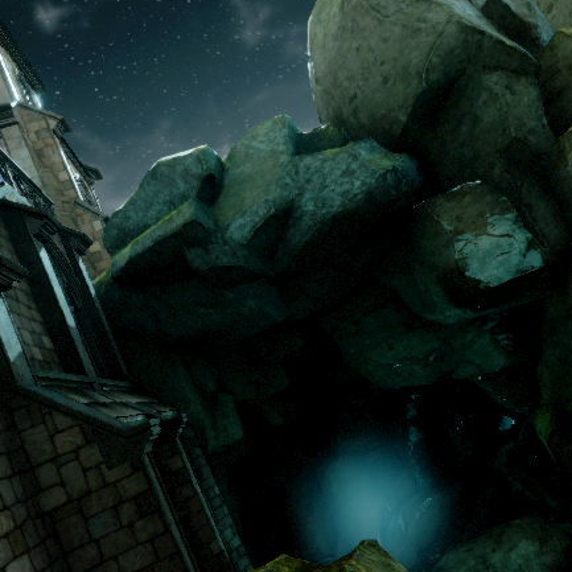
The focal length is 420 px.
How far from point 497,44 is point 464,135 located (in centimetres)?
180

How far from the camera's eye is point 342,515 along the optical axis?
826 inches

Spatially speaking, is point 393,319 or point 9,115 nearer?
point 393,319

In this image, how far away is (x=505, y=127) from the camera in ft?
30.5

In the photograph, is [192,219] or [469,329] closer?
[192,219]

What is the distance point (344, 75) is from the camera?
1102 cm

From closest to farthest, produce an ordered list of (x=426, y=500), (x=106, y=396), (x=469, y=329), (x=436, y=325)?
(x=106, y=396) → (x=469, y=329) → (x=436, y=325) → (x=426, y=500)

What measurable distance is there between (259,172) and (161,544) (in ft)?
29.5

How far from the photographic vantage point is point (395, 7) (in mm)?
9958

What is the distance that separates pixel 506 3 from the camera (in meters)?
11.0

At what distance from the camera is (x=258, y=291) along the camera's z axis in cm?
1211

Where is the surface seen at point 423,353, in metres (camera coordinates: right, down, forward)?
(4.76, 2.34, 14.05)

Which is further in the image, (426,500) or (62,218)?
(426,500)

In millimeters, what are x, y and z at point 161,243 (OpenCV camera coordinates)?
(-3259, -1065, 11758)

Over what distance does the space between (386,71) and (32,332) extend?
9.58 metres

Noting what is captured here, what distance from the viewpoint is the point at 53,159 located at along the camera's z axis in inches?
755

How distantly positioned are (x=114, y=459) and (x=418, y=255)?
8.91 metres

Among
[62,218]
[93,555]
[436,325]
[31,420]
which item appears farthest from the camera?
[62,218]

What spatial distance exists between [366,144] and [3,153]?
936 cm

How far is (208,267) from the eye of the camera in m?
11.7

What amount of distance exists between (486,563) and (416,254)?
10048mm

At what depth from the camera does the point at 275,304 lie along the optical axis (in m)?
12.6

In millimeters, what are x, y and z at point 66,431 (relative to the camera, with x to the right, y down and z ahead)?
(-3214, 2173, 6319)
